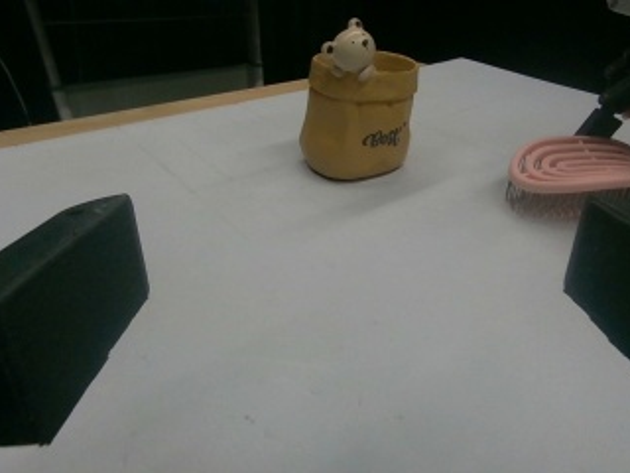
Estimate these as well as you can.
Query: When you look at this photo, can you tell me which of the two, the spot at [503, 389] or the holder at pixel [361, 119], is positioned farther away from the camera that took it?
Result: holder at pixel [361, 119]
Query: the depth at the spot at [201, 444]? Answer in inches.
Result: 6.0
Query: Straight-line distance, the spot at [113, 383] to the hairbrush at pixel [577, 166]? Answer in inches.
Result: 11.7
Query: camera distance: the spot at [113, 383] less than the hairbrush at pixel [577, 166]?
Result: Yes.
Query: Where along the depth axis is the spot at [483, 418], counting from the camera? Answer in inches.
Result: 6.4
